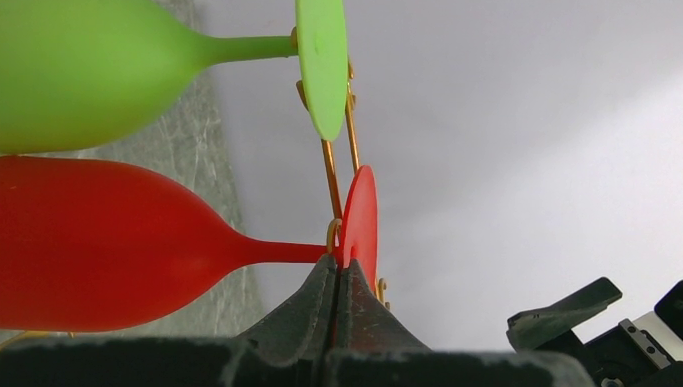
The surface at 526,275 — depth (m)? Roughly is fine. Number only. 0.79
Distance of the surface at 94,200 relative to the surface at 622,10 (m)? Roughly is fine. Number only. 0.78
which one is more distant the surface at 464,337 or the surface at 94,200 surface at 464,337
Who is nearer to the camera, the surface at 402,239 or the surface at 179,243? surface at 179,243
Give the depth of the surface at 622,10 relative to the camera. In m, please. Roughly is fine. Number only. 0.66
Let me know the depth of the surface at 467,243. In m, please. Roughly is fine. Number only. 0.79
